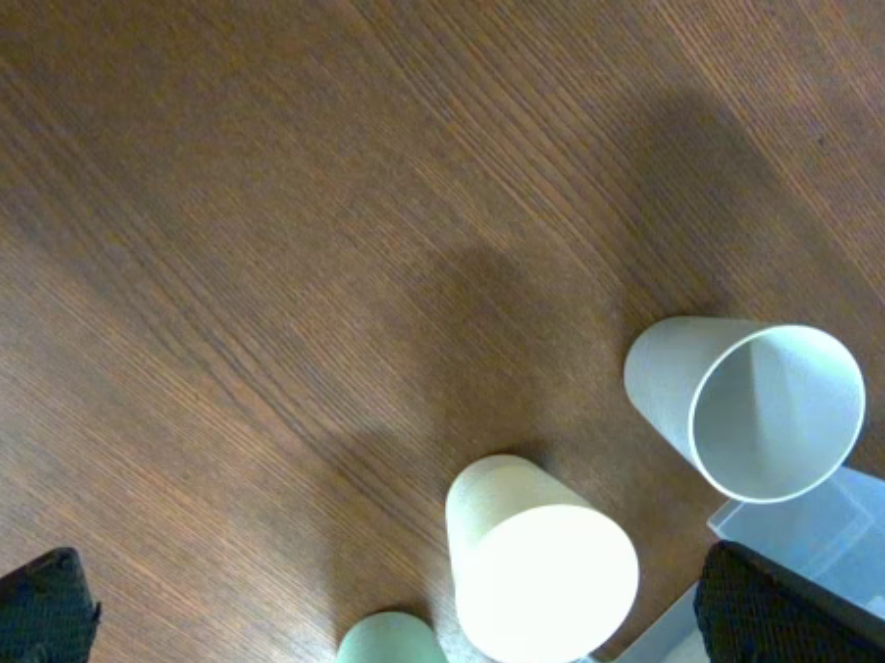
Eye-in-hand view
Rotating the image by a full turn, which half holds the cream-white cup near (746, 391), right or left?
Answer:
right
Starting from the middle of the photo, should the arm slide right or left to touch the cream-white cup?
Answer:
right
